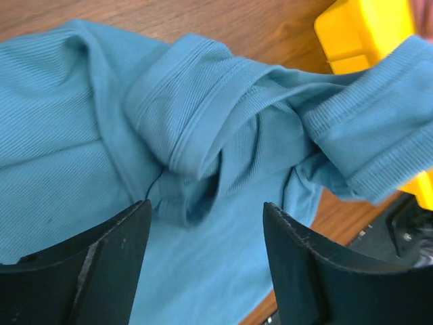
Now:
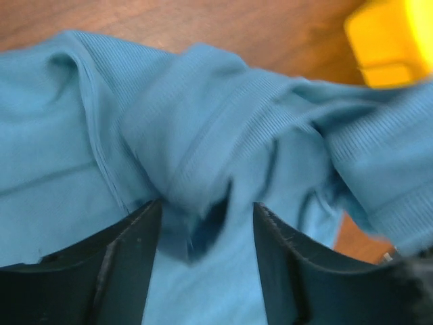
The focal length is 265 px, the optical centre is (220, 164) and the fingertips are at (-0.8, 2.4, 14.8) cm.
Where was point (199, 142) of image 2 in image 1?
[194, 118]
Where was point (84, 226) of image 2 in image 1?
[91, 196]
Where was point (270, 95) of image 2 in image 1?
[253, 78]
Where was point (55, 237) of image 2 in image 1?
[64, 207]
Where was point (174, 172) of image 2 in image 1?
[174, 145]
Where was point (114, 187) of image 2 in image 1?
[118, 160]
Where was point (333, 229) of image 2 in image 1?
[314, 205]
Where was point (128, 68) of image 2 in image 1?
[129, 55]
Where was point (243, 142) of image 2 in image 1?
[232, 118]
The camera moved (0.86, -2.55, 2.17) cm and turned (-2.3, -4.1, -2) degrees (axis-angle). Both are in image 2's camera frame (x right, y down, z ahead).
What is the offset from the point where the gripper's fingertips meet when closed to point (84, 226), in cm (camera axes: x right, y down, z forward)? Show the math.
Same point in image 1: (91, 196)
Lens distortion: small
Without the rotation = (91, 196) rotated by (2.3, 4.1, 2) degrees = (113, 180)
Shift in y = 180 − 226 = -46 px
Pixels from centre = 180 − 164 = 16 px
Depth = (focal length × move down − pixels from centre × move ahead) ÷ shift = (265 × (-2.55) − 16 × 2.17) ÷ (-46) = (-675.75 − 34.72) ÷ (-46) = -710.47 ÷ (-46) = 15.4 cm
Right of the camera ≈ -8.0 cm
Down from the camera ≈ 3.7 cm
Offset = (right, down, depth) − fingertips = (-8.0, 3.7, 15.4) − (-0.8, 2.4, 14.8) = (-7.2, 1.3, 0.6) cm
Between the fingers? no
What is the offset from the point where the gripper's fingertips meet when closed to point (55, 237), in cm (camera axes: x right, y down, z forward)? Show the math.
Same point in image 1: (64, 207)
Lens distortion: small
Without the rotation = (64, 207) rotated by (2.3, 4.1, 2) degrees = (88, 190)
Shift in y = 190 − 237 = -47 px
Pixels from centre = 190 − 164 = 26 px
Depth = (focal length × move down − pixels from centre × move ahead) ÷ shift = (265 × (-2.55) − 26 × 2.17) ÷ (-47) = (-675.75 − 56.42) ÷ (-47) = -732.17 ÷ (-47) = 15.6 cm
Right of the camera ≈ -9.9 cm
Down from the camera ≈ 4.4 cm
Offset = (right, down, depth) − fingertips = (-9.9, 4.4, 15.6) − (-0.8, 2.4, 14.8) = (-9.1, 2.0, 0.8) cm
Between the fingers? no
